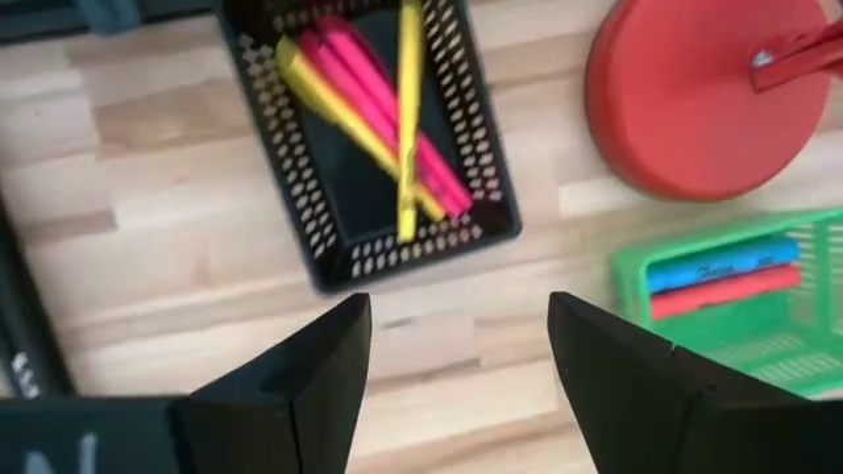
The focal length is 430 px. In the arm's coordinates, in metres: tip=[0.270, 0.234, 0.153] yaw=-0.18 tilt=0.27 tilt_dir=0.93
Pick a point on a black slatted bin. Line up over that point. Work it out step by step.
Black slatted bin: at (337, 190)
Going straight down, the gripper lands at: (418, 253)
Offset right in the image ≈ -0.045 m
Offset up in the image ≈ 0.034 m
Image right, in the arm's axes = (cos(yaw), sin(yaw)) = (cos(-0.18), sin(-0.18)) = (0.984, -0.179)
Image up, in the arm's axes = (-sin(yaw), cos(yaw)) = (0.179, 0.984)
Move = offset right · image right + offset up · image up = -0.045 · (0.984, -0.179) + 0.034 · (0.179, 0.984) = (-0.038, 0.042) m
Goal = tip + move = (0.270, 0.234) + (-0.038, 0.042) = (0.232, 0.276) m
Distance to move = √((-0.038)² + 0.042²) = 0.057 m
Lined up already (within 0.02 m)? 0.057 ≥ 0.02, so no
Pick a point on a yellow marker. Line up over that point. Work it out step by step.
Yellow marker: at (306, 80)
Going straight down, the gripper lands at: (418, 253)
Offset right in the image ≈ -0.059 m
Offset up in the image ≈ 0.094 m
Image right, in the arm's axes = (cos(yaw), sin(yaw)) = (cos(-0.18), sin(-0.18)) = (0.984, -0.179)
Image up, in the arm's axes = (-sin(yaw), cos(yaw)) = (0.179, 0.984)
Move = offset right · image right + offset up · image up = -0.059 · (0.984, -0.179) + 0.094 · (0.179, 0.984) = (-0.041, 0.103) m
Goal = tip + move = (0.270, 0.234) + (-0.041, 0.103) = (0.229, 0.337) m
Distance to move = √((-0.041)² + 0.103²) = 0.111 m
Lined up already (within 0.02 m)? 0.111 ≥ 0.02, so no
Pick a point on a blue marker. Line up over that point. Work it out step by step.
Blue marker: at (718, 263)
Going straight down, the gripper lands at: (418, 253)
Offset right in the image ≈ 0.203 m
Offset up in the image ≈ -0.016 m
Image right, in the arm's axes = (cos(yaw), sin(yaw)) = (cos(-0.18), sin(-0.18)) = (0.984, -0.179)
Image up, in the arm's axes = (-sin(yaw), cos(yaw)) = (0.179, 0.984)
Move = offset right · image right + offset up · image up = 0.203 · (0.984, -0.179) + (-0.016) · (0.179, 0.984) = (0.197, -0.052) m
Goal = tip + move = (0.270, 0.234) + (0.197, -0.052) = (0.467, 0.182) m
Distance to move = √(0.197² + (-0.052)²) = 0.204 m
Lined up already (within 0.02 m)? 0.204 ≥ 0.02, so no
